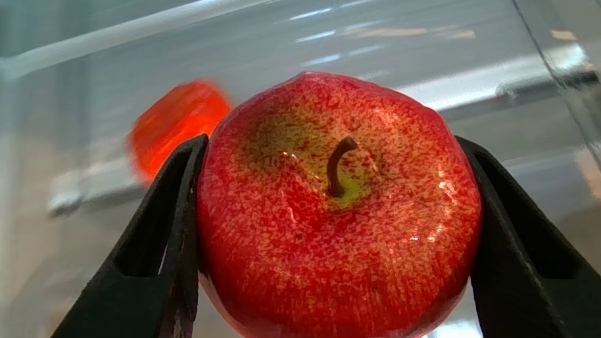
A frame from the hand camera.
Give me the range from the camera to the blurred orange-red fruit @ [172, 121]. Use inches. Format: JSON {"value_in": 11.3}
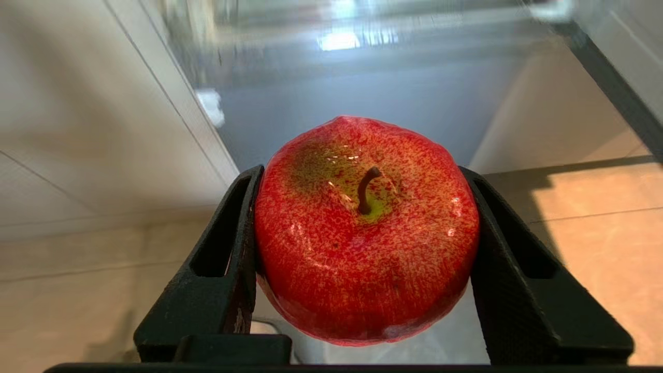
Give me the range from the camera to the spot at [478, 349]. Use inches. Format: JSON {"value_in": 38.1}
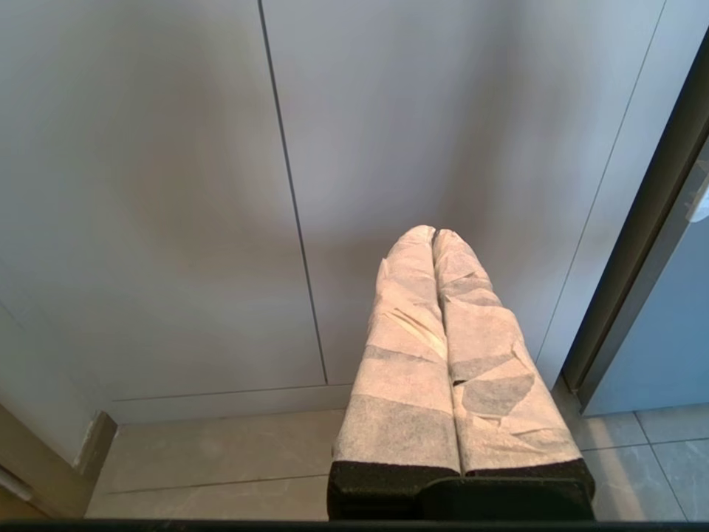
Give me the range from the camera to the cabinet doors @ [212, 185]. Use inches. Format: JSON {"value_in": 26.5}
